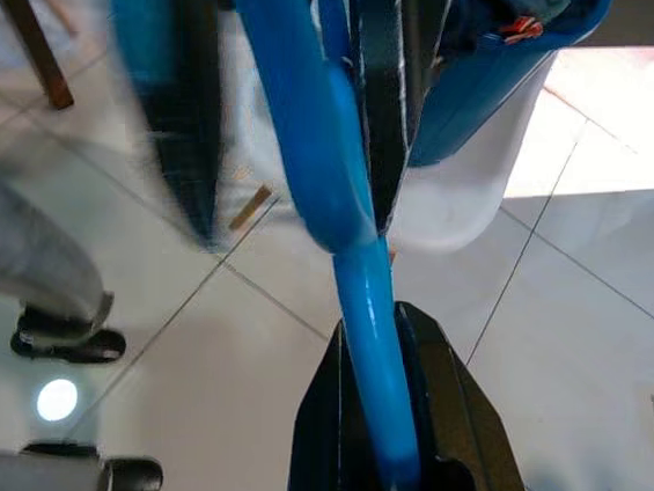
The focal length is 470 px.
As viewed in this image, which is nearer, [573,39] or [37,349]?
[573,39]

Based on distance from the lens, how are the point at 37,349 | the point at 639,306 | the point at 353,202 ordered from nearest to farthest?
the point at 353,202 → the point at 37,349 → the point at 639,306

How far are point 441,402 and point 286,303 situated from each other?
2.997ft

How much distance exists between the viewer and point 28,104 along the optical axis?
3.316 ft

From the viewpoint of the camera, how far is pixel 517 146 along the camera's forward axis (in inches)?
25.31

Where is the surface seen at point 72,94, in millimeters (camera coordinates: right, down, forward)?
(-570, -338, 1038)

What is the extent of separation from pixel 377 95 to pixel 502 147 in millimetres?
611

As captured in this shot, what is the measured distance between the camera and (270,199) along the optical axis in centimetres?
103.9

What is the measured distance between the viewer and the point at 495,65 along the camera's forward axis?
0.44 meters

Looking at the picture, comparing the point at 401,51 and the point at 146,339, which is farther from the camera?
the point at 146,339

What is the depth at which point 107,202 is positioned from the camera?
38.09 inches

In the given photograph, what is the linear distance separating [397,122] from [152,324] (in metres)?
0.92

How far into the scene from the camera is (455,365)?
8.3 cm

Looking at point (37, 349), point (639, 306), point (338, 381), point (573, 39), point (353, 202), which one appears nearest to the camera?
point (353, 202)

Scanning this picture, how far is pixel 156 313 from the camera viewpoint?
91.7cm

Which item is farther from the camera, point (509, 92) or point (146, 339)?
point (146, 339)

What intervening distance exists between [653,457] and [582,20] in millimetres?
959

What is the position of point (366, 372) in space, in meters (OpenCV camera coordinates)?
(0.006, 0.019, 0.069)

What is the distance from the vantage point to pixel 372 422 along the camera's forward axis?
0.228ft

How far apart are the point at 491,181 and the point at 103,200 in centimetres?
76.3

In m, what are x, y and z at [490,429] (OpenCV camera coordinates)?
(0.025, 0.028, 0.073)

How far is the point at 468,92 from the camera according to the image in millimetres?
474

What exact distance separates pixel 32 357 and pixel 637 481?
3.883ft
